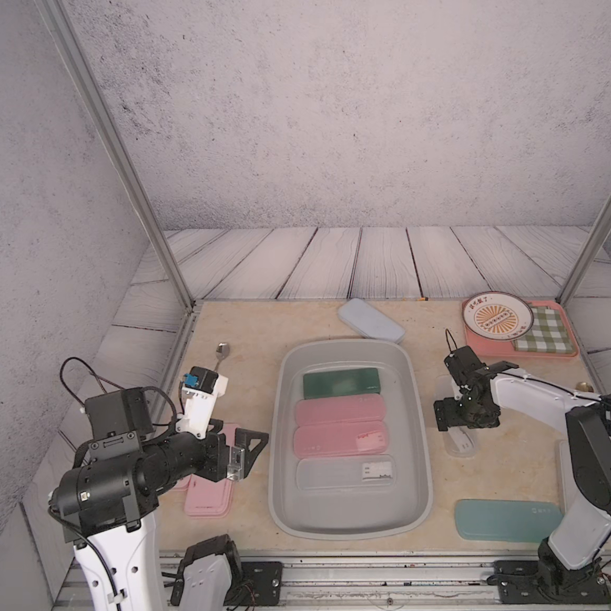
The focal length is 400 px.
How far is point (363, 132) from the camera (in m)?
0.893
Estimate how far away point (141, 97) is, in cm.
83.3
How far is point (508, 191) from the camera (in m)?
0.998
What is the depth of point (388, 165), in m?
0.948
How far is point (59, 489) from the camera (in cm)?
38.9
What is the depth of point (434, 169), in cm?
95.6
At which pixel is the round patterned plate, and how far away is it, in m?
(491, 315), 1.178 m
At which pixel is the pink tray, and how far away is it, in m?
(550, 328), 1.149 m
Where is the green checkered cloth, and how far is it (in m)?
(548, 332), 1.131 m
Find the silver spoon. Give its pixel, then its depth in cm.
(222, 348), 110.1 cm
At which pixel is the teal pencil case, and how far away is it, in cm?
(484, 520), 82.9 cm
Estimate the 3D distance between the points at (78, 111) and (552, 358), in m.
1.242
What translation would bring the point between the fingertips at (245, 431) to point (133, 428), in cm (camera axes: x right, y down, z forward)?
-8.3, -4.8, -17.1
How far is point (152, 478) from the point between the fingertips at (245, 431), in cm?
21.6
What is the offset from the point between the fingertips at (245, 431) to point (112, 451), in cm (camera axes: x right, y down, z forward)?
-9.4, -2.8, -19.3
